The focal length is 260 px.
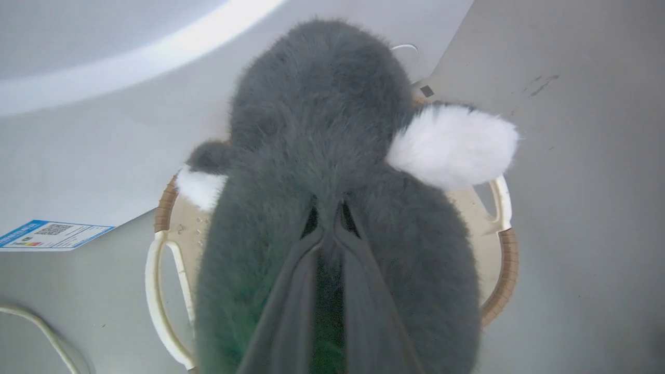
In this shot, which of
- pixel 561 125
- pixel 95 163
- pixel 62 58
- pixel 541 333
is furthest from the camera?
pixel 561 125

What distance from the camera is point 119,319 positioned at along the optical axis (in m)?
0.352

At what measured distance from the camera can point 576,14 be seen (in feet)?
1.526

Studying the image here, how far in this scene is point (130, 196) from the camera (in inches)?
12.71

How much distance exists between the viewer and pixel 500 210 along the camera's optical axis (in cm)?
22.8

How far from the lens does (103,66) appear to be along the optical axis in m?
0.167

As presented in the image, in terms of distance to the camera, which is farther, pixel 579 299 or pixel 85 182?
pixel 579 299

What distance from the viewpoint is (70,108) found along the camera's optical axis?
0.589 feet

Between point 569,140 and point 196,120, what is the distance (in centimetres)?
54.9

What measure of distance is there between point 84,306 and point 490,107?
70.8cm

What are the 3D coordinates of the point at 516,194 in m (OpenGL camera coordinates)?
(0.289, -0.023, -0.380)

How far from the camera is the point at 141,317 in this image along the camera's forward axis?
35.2 centimetres

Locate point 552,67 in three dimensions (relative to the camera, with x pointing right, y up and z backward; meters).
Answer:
(0.404, 0.202, -0.437)

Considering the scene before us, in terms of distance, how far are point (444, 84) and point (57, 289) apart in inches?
27.17

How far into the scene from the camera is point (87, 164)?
24.1 centimetres

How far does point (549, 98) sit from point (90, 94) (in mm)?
613

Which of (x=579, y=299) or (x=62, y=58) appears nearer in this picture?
(x=62, y=58)
